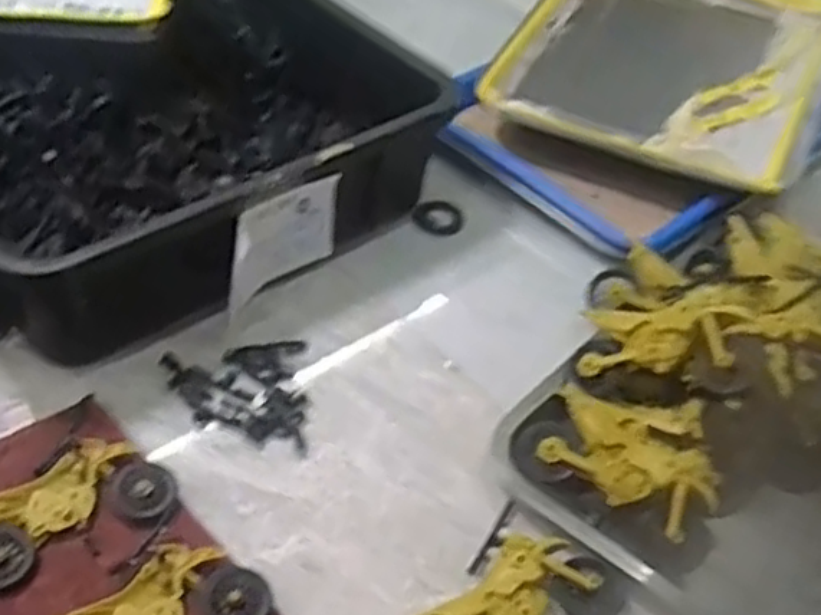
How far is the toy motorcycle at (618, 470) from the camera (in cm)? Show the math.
Edges: (534, 458), (711, 458)
True size ≈ 10.4 cm
Size in the image = 711 − 534 = 177 px
Focal length ≈ 920 px
Depth = focal length × true size ÷ size in the image = 920 × 10.4 ÷ 177 = 54.1 cm
